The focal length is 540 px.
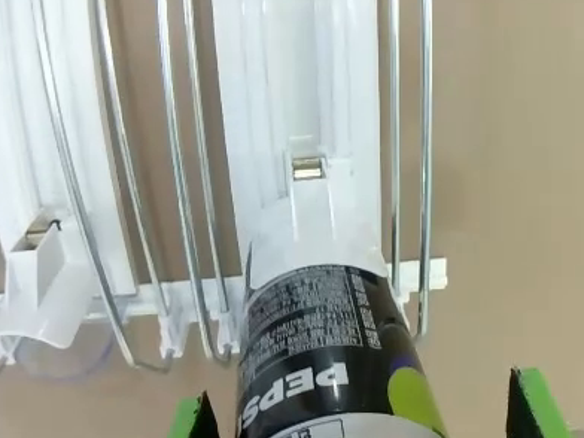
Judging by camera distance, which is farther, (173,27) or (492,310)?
(492,310)

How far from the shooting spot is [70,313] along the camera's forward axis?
8.06 inches

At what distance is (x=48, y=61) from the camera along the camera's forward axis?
0.694 ft

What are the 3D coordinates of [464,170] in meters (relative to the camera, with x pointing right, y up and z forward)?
(0.080, 0.023, 0.244)

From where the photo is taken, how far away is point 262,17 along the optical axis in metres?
0.207

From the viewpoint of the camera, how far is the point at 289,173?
23.2 centimetres

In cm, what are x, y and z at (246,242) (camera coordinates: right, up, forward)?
(-2.1, -1.0, 24.4)

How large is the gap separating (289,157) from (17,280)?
0.125 meters

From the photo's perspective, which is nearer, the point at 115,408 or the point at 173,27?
the point at 173,27

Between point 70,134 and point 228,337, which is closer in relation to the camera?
point 70,134

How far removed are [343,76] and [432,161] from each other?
0.195ft

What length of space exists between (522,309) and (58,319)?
9.15 inches

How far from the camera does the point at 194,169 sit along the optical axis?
0.236 meters

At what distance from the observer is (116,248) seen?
245mm

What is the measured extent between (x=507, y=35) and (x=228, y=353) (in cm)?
20.7

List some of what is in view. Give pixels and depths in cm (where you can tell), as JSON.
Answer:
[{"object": "white rack", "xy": [294, 39], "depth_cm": 21.1}, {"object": "black cola can", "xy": [324, 368]}]

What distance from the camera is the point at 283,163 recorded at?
0.232 m

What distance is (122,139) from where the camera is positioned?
22.9cm
